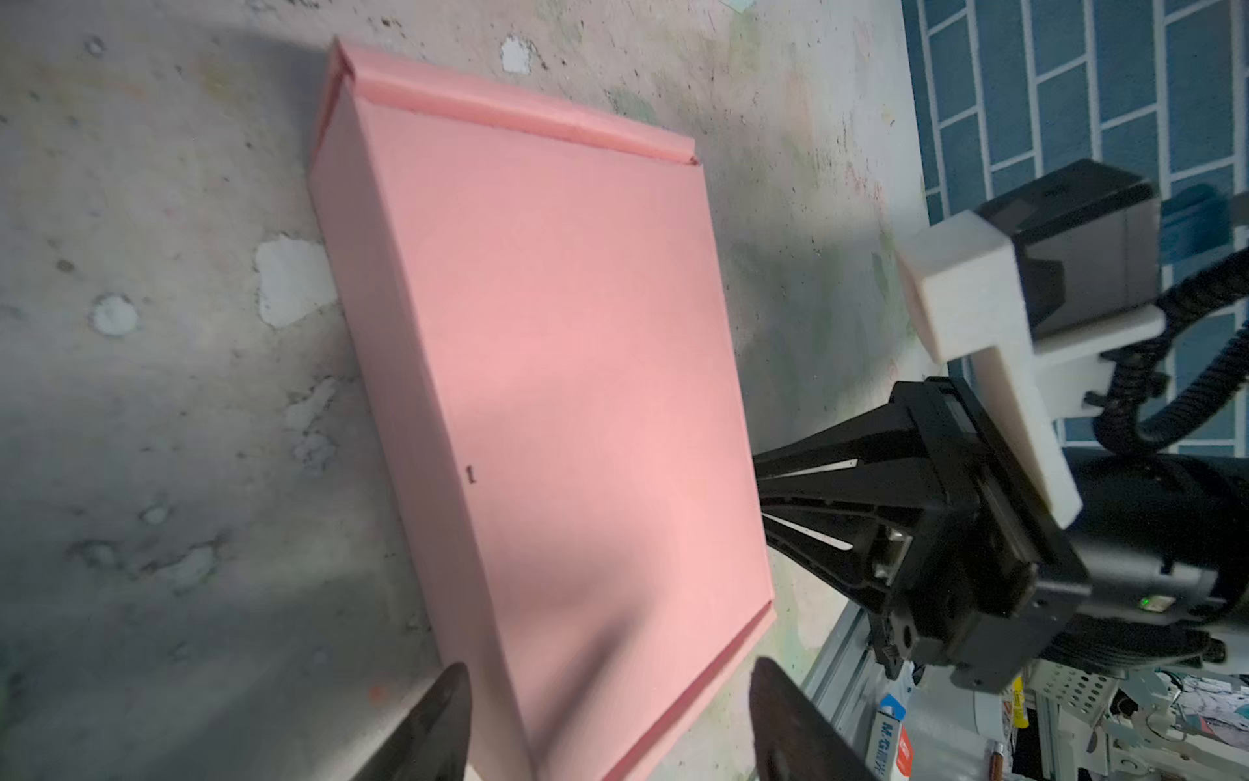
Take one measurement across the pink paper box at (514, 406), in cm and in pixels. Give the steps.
Physical size ~ 10.7 cm
Endpoints: (379, 429), (734, 369)
Apparent size = sqrt((734 - 379)**2 + (429 - 369)**2) = 360 px
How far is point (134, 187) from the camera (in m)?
0.09
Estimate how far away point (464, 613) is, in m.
0.10
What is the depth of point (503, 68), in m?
0.14
